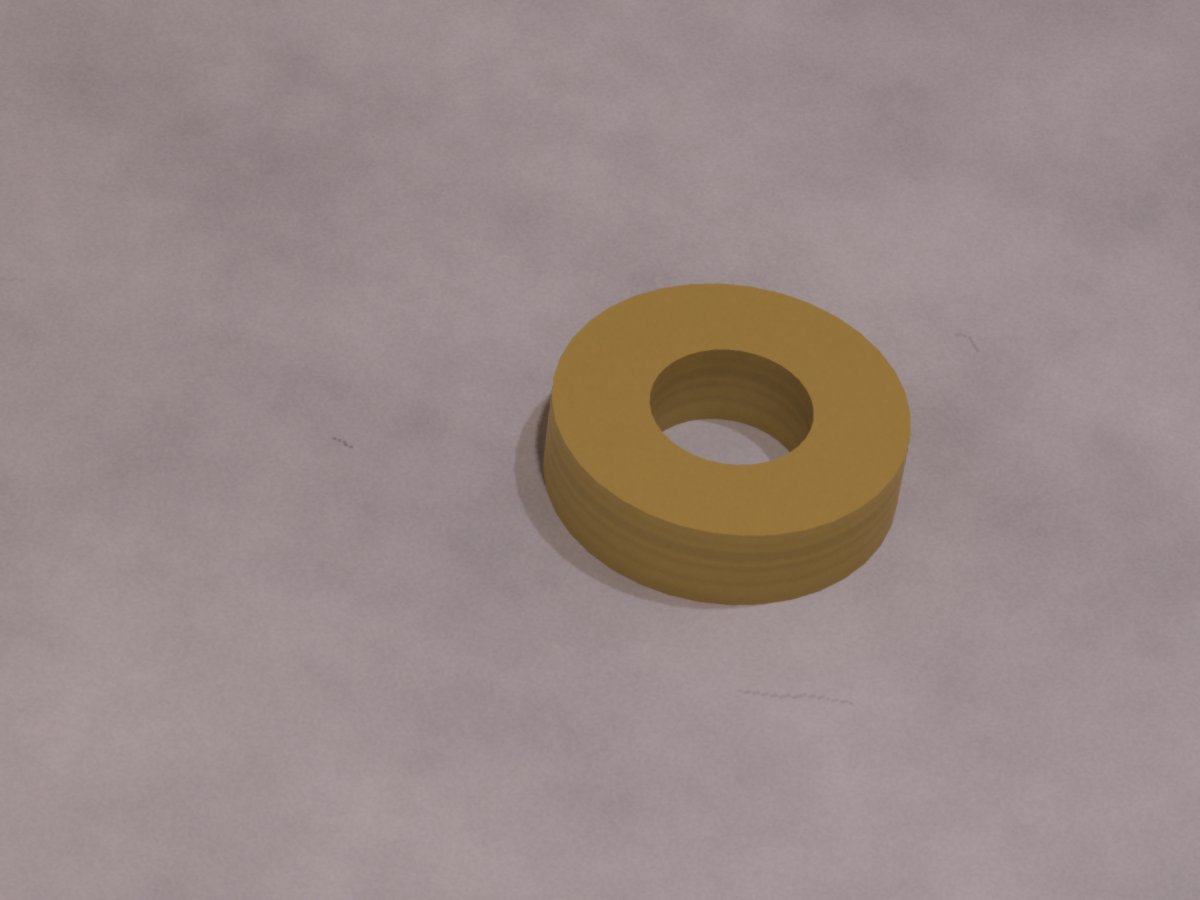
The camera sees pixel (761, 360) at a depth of 1012 mm.
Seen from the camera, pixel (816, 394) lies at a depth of 1005 mm.
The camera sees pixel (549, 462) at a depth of 1001 mm.
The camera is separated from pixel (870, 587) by 995 mm.
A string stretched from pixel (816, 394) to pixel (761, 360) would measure 14 mm.
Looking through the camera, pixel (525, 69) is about 1095 mm away.
